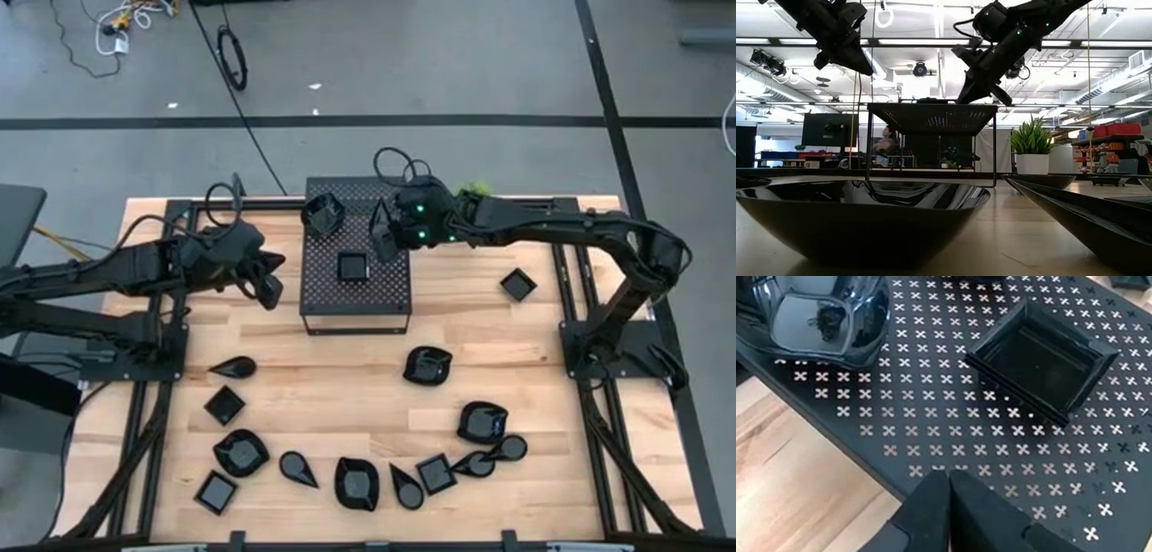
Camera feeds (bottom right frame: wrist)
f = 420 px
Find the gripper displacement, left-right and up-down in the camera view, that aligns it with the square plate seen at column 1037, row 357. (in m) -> Right: 0.059 m and up: 0.008 m.
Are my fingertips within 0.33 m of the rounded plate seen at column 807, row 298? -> Yes.
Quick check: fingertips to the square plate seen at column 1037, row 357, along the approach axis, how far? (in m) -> About 0.135 m.
